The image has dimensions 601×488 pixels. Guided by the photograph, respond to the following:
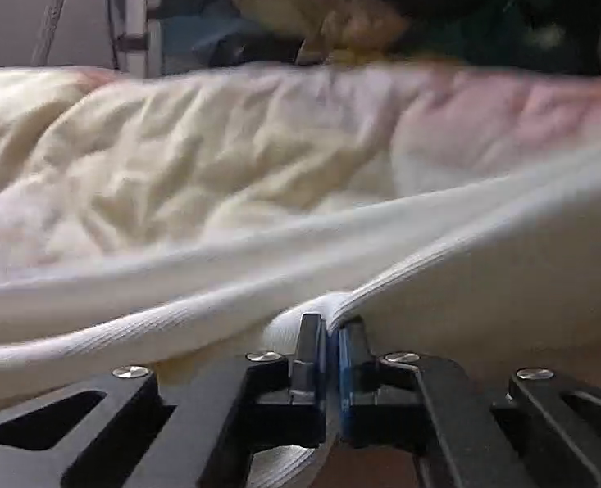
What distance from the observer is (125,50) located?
0.911 metres

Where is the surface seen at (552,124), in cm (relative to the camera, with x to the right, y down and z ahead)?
(19.4, -9.0, 43.6)

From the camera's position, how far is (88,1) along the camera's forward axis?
43.46 inches

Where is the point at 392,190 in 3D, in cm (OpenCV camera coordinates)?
(5.6, -3.2, 36.7)

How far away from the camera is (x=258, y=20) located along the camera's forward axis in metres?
1.163

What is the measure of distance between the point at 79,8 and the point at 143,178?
983 millimetres

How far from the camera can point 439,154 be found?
39.5 centimetres

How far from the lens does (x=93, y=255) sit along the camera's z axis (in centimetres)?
27.8

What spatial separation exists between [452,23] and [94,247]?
39.61 inches

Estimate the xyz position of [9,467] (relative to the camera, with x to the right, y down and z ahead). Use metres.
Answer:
(-0.037, 0.029, 0.067)

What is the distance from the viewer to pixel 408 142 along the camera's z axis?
1.329 ft

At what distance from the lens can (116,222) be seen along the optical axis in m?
0.300

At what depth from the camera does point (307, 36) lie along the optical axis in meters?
1.094

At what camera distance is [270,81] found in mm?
435

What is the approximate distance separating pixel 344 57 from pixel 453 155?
0.694m

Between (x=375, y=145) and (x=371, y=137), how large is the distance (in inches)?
0.40
